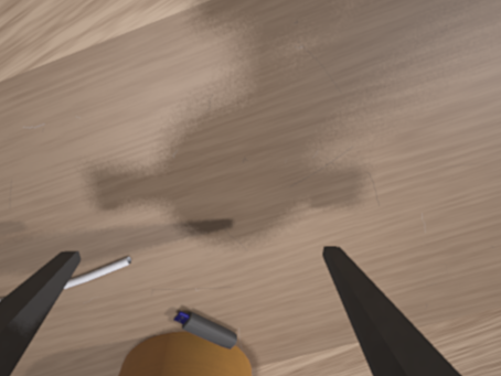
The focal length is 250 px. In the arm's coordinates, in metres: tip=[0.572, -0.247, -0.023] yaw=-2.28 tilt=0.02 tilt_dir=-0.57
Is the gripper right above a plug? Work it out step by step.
Plug: pixel (206, 329)
Going straight down, the gripper lands at: (208, 212)
Gap right in the image: about -0.003 m
Gap up in the image: about -0.079 m
Image right, in the arm's axes = (cos(yaw), sin(yaw)) = (cos(-2.28), sin(-2.28)) = (-0.651, -0.759)
Image up, in the arm's axes = (-sin(yaw), cos(yaw)) = (0.759, -0.651)
Move = gap right * image right + gap up * image up = -0.003 * (-0.651, -0.759) + (-0.079) * (0.759, -0.651) = (-0.058, 0.054) m
New position = tip + move = (0.572, -0.247) + (-0.058, 0.054) = (0.514, -0.193) m
Distance to move = sqrt((-0.058)^2 + 0.054^2) = 0.079 m
Lined up (within 0.02 m)? 0.079 >= 0.02, so no
